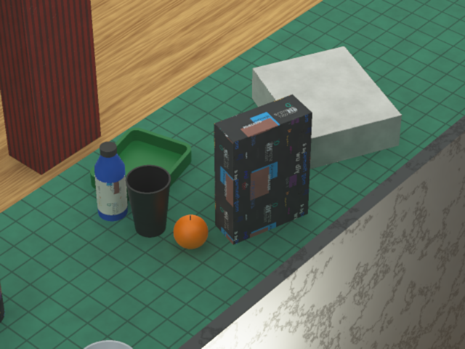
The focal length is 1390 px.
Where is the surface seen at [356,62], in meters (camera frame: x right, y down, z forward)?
(0.245, -0.222, 2.756)

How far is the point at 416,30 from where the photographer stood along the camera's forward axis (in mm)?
2975

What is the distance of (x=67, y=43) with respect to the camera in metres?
3.815

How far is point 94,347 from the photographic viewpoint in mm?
2239

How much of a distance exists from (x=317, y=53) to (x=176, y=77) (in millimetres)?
1606

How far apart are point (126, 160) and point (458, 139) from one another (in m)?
0.929

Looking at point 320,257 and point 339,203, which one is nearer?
point 320,257

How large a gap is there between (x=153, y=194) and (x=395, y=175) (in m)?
0.701

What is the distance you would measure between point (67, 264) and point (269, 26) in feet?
7.477

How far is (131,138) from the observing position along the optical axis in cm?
267.2

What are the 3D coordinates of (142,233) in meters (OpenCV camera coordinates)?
(-0.159, 0.105, 2.468)

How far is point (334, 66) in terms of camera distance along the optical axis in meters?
2.745

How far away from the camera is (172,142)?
8.658ft

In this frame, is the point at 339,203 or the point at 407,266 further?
the point at 339,203

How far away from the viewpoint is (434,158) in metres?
1.816

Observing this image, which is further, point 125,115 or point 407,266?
point 125,115

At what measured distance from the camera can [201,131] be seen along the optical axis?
8.881ft
